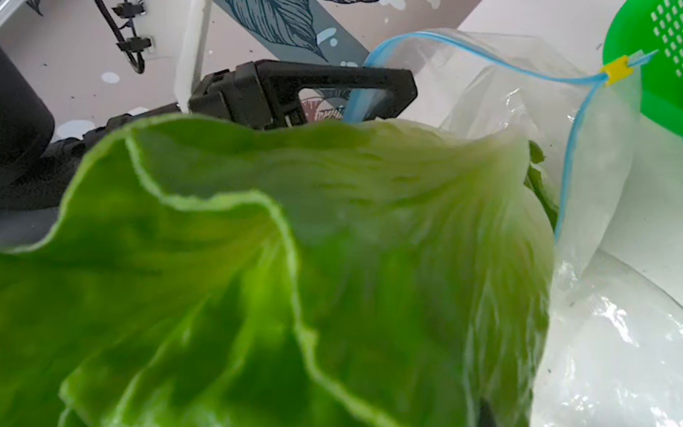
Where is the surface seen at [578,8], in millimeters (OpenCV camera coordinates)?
(266, -214, 501)

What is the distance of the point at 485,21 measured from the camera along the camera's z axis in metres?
0.597

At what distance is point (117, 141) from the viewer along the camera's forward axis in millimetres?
100

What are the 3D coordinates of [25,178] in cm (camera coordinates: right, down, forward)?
(-11.5, -1.5, 21.7)

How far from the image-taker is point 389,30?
677 millimetres

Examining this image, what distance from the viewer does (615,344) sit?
35.9 centimetres

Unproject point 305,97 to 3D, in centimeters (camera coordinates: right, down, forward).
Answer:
(-1.7, -5.9, 27.0)

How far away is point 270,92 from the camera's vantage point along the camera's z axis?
23.5cm

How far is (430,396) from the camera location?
0.255 ft

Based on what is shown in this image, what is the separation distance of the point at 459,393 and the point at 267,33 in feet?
1.986

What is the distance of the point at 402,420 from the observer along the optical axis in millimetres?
74

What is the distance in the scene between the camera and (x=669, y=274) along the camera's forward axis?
348mm

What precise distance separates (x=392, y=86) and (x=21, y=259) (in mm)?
188

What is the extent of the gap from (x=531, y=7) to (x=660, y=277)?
0.345m

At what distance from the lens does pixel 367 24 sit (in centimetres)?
66.2
